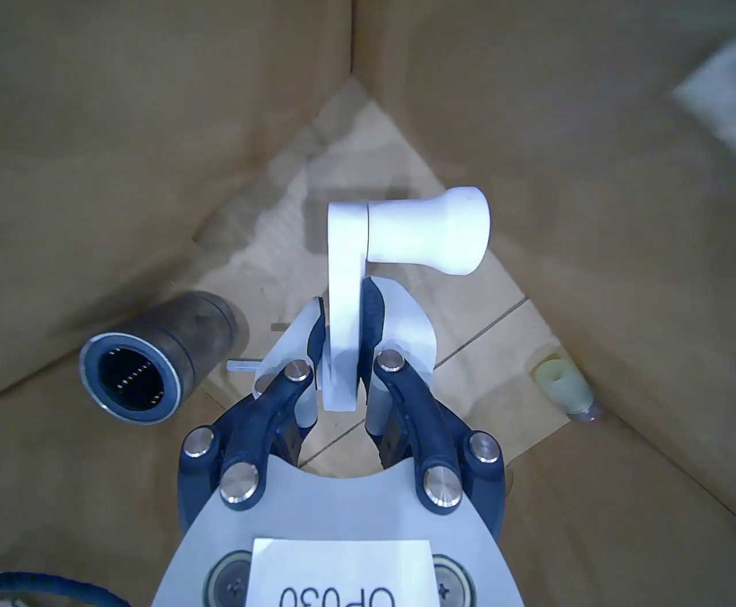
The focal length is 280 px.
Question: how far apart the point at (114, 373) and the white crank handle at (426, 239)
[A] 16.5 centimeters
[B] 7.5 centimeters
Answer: A

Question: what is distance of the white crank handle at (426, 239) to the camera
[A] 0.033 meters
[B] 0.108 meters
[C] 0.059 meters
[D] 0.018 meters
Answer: B

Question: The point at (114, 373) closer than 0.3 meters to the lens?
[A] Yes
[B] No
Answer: A

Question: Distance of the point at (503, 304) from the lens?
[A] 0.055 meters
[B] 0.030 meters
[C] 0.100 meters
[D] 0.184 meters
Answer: D

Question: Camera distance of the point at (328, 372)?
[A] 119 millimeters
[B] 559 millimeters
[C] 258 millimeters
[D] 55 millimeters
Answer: A

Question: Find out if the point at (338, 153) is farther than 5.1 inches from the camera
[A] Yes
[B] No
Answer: A

